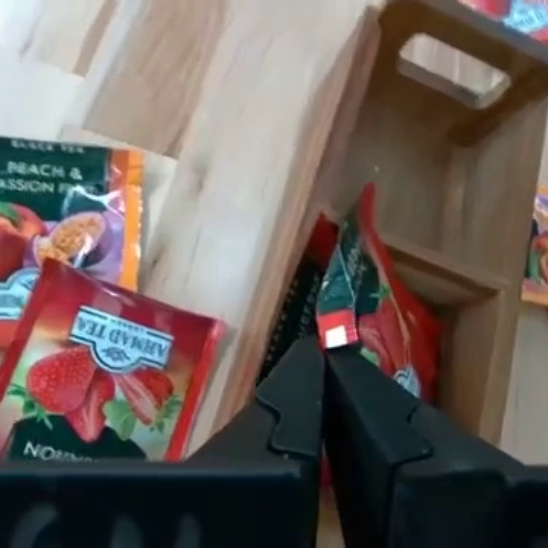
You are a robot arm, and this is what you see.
From the camera's view, relative to the wooden box seen at (423, 137), the strawberry sachet seen at (105, 366) is on the left.
Vertical direction in the photo, the strawberry sachet seen at (105, 366) to the wooden box seen at (423, 137): up.
